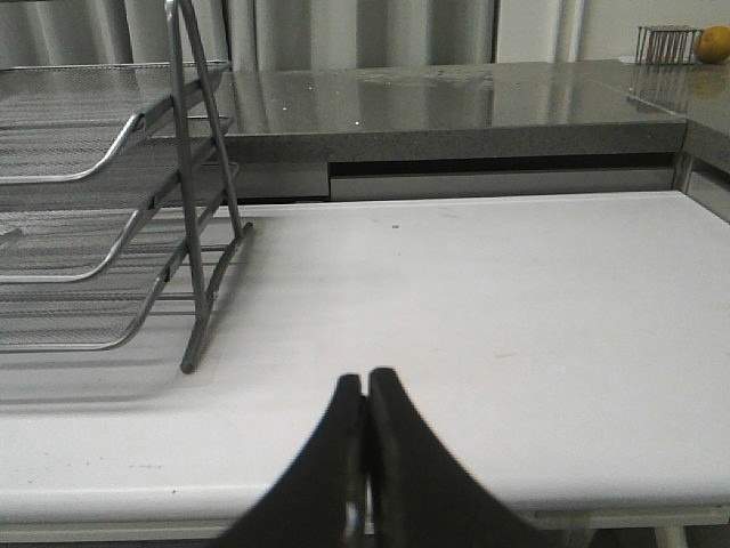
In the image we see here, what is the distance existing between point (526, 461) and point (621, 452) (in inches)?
2.36

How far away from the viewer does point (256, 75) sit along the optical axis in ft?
3.83

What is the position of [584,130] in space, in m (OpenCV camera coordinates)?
(0.279, -0.162, 0.706)

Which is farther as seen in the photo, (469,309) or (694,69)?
(694,69)

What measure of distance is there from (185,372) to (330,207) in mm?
355

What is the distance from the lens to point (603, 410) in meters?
0.38

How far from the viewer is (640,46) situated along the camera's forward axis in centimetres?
116.6

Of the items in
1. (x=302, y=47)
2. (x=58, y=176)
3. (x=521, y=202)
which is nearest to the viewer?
(x=58, y=176)

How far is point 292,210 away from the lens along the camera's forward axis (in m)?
0.72

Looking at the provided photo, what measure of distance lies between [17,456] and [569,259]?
50.2cm

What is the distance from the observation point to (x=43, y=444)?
1.208 feet

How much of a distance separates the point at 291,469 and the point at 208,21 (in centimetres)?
129.4

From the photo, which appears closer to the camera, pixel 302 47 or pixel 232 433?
pixel 232 433

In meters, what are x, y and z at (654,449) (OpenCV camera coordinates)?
(0.181, 0.116, 0.350)

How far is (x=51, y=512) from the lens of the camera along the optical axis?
32.9 centimetres

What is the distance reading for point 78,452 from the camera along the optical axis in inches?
14.22

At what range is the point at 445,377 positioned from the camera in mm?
417
